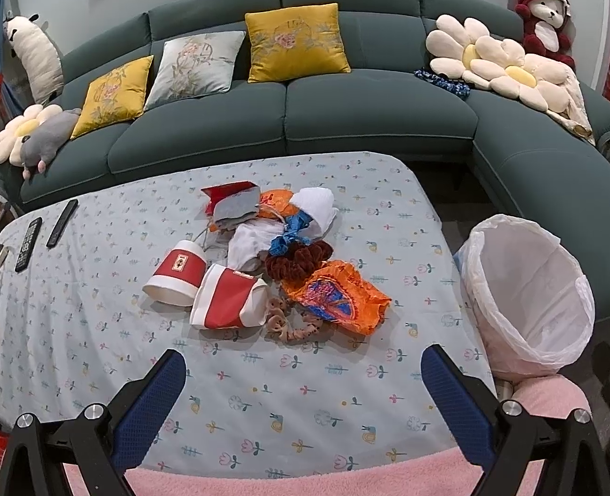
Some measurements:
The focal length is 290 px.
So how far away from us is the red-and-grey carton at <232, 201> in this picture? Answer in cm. 44 cm
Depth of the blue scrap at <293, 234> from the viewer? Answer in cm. 39 cm
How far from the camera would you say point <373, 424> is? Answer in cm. 26 cm
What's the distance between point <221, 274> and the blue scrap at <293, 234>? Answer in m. 0.11 m
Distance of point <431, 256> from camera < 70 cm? yes
